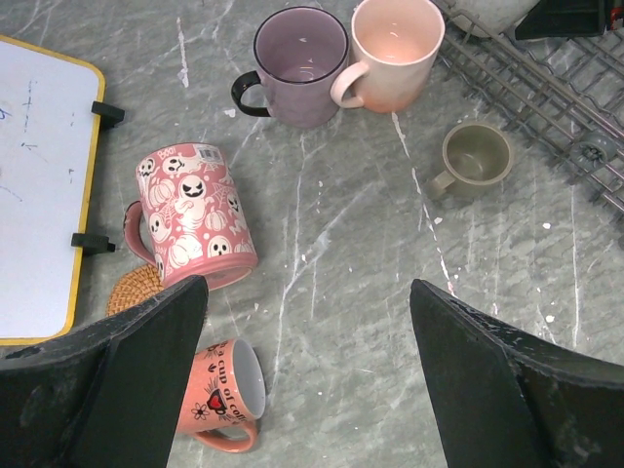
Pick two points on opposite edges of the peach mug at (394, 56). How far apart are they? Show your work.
Physical size: about 7.9 cm
Endpoints: (352, 44), (431, 67)
Size in pixels = sqrt((431 - 352)^2 + (67 - 44)^2) = 82 px
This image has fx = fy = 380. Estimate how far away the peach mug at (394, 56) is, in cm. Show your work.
Depth = focal length * physical size / size in pixels = 380 * 7.9 / 82 = 36.6 cm
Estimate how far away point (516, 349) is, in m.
0.082
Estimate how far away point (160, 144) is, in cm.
42.8
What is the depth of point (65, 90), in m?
0.398
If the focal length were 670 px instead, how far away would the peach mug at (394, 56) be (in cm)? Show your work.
Depth = focal length * physical size / size in pixels = 670 * 7.9 / 82 = 64.5 cm
